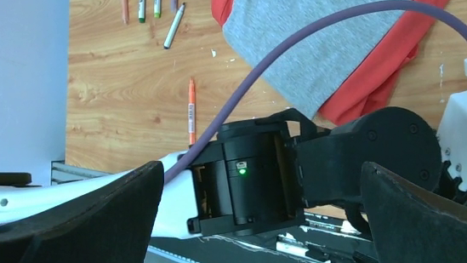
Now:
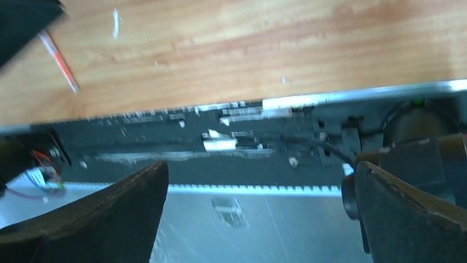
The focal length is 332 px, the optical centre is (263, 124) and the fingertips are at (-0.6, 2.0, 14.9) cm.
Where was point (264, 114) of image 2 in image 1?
[341, 233]
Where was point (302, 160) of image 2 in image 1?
out of view
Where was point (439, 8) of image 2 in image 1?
out of view
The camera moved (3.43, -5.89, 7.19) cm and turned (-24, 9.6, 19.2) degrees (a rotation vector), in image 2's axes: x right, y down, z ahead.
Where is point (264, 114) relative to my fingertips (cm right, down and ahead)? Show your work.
Match in image 1: (341, 233)
Lens distortion: small
Corrected for the turn = (341, 233) rotated by (24, -9.6, -19.2) degrees = (290, 71)
Shift in y = 71 - 114 = -43 px
Pixels from centre = 71 - 124 = -53 px
Depth = (focal length * move down - pixels from centre * move ahead) / shift = (332 * (-5.89) - (-53) * 7.19) / (-43) = (-1955.48 - (-381.07)) / (-43) = -1574.41 / (-43) = 36.6 cm
Right of the camera = (x - centre x) * depth / focal length = (264 - 263) * 36.6 / 332 = 0.1 cm
Down from the camera = (y - centre y) * depth / focal length = (114 - 124) * 36.6 / 332 = -1.1 cm
From the fingertips = (right, down, depth) - fingertips = (0.1, -1.1, 36.6) - (-0.6, 2.0, 14.9) = (0.7, -3.1, 21.7) cm
Between the fingers? no
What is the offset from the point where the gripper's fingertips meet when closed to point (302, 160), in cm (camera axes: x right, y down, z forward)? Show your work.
Match in image 1: out of view, so can't triangulate
Depth by eye ≈ 37.2 cm
Right of the camera = (x - centre x) * depth / focal length = (302 - 263) * 37.2 / 332 = 4.4 cm
Down from the camera = (y - centre y) * depth / focal length = (160 - 124) * 37.2 / 332 = 4.0 cm
From the fingertips = (right, down, depth) - fingertips = (4.4, 4.0, 37.2) - (-0.6, 2.0, 14.9) = (5.0, 2.0, 22.3) cm
Between the fingers? no
